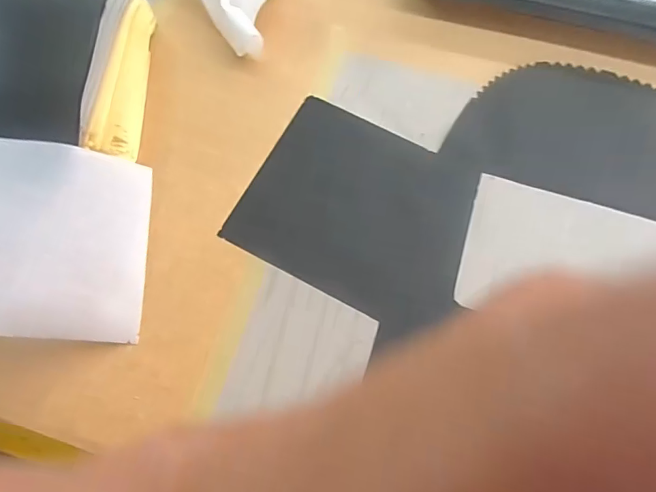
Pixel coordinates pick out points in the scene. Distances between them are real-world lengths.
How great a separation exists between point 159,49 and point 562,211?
14.45 inches

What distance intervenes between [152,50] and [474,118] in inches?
11.33

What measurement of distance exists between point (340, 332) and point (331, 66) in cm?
23.0

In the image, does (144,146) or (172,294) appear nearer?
(172,294)

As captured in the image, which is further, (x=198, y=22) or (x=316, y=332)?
(x=198, y=22)

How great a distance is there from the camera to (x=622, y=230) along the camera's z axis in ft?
1.192

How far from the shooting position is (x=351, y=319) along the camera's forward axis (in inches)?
13.21

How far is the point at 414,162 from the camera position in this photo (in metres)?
0.378

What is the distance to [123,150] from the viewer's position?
1.146 ft

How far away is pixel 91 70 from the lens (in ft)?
1.073

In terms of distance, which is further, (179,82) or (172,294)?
(179,82)

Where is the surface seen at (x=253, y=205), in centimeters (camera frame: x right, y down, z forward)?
(-6.1, -3.3, 35.7)

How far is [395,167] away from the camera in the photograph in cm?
37.8

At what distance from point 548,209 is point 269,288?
22.6 cm

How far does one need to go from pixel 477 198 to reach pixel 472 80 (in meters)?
0.110

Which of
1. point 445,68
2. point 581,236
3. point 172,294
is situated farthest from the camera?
point 445,68

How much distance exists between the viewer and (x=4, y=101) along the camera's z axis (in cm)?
32.3

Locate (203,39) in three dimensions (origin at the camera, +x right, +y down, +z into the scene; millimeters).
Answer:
(-113, -186, 394)

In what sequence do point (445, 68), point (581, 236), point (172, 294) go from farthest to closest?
point (445, 68) > point (581, 236) > point (172, 294)

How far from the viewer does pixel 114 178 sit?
1.082ft

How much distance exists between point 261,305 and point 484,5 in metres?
0.335

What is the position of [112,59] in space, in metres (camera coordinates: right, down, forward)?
(-0.174, -0.150, 0.345)

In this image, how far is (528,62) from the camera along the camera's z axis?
40.4 cm
